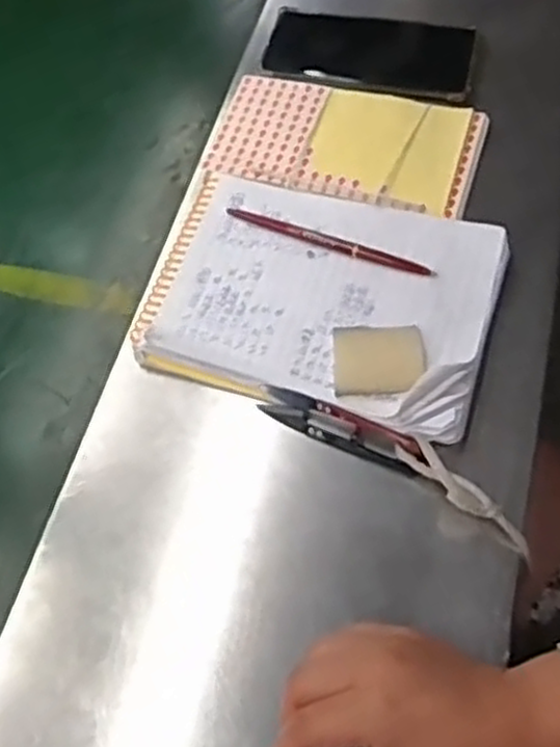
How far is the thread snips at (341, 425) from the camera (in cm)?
47.7
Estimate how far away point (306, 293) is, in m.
0.51
